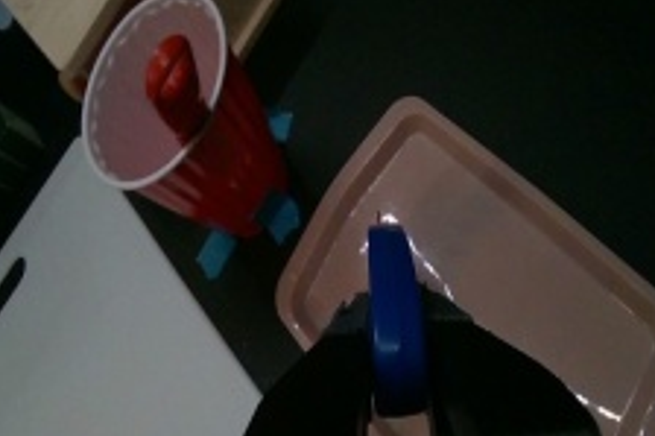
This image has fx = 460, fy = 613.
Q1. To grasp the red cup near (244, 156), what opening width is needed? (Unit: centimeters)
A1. 10.0 cm

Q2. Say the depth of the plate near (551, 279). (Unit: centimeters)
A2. 25.8 cm

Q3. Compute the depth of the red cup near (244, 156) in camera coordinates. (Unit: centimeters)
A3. 28.1 cm

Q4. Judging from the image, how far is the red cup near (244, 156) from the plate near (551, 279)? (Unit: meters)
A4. 0.189 m

